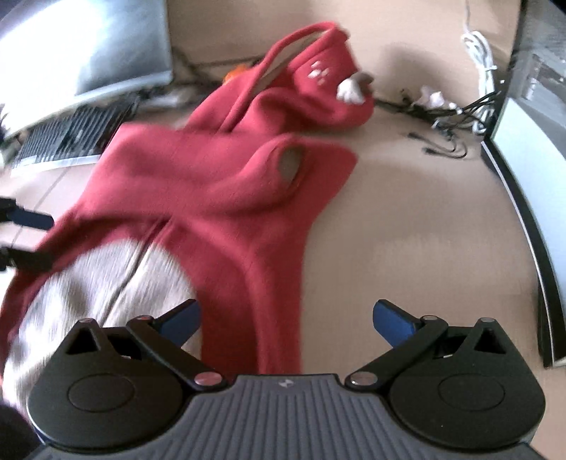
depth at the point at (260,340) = 17.1 centimeters.
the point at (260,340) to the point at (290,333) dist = 2.1 centimeters.
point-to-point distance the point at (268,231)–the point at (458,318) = 18.7 centimeters.
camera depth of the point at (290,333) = 17.7 centimeters.
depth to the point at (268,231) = 21.2 centimeters.
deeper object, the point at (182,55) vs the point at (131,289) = The point at (182,55).
